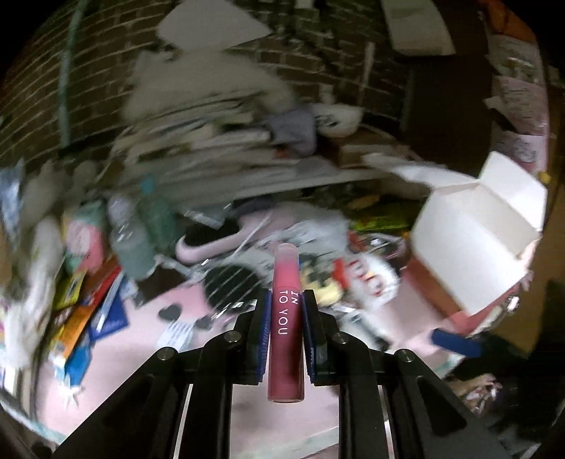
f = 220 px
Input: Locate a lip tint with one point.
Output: [285, 328]
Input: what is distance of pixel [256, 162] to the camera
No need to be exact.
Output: 32 cm
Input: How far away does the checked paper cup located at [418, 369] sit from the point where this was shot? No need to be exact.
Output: not found
